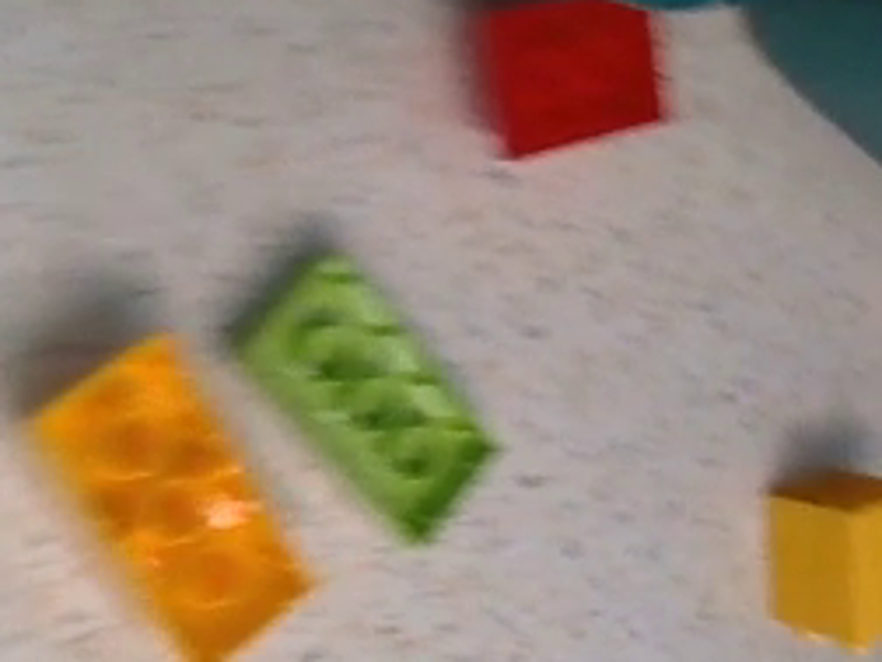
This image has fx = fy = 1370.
> If the square green brick seen at (x=337, y=359) drifted to the right in the image, would it gain clearance from the red square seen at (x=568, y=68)?
no
> To make the square green brick seen at (x=337, y=359)'s bounding box enclose the red square as well, do you extend it on the right or left side?
right
